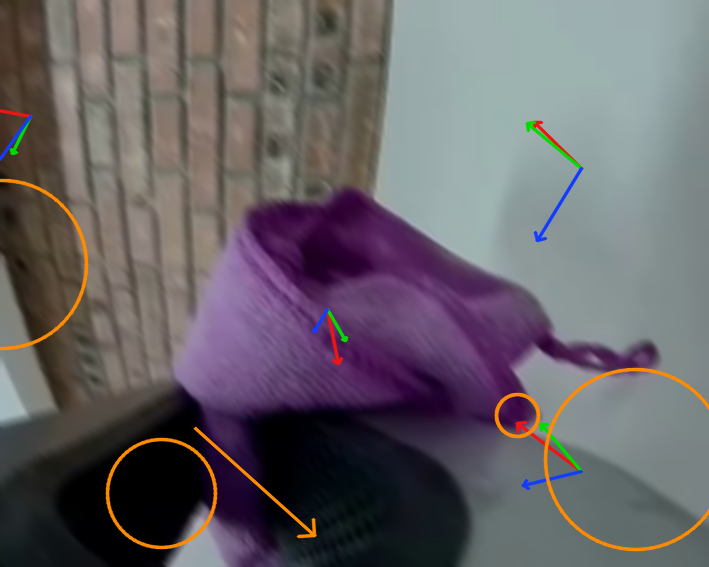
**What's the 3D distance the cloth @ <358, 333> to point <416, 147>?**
Around 360 mm, point to point.

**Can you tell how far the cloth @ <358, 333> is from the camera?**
94 mm, roughly.

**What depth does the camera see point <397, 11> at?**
It's 414 mm away.

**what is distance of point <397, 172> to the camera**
I'd estimate 476 mm.

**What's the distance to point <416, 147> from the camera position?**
408 mm from the camera.

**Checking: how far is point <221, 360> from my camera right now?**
94 mm or so.

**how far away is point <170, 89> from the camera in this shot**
439 mm from the camera.

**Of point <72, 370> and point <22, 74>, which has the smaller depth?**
Point <22, 74>, I think.

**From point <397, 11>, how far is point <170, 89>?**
Somewhere around 343 mm.

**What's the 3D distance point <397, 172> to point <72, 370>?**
Estimated: 863 mm.

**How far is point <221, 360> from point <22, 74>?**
Estimated: 653 mm.

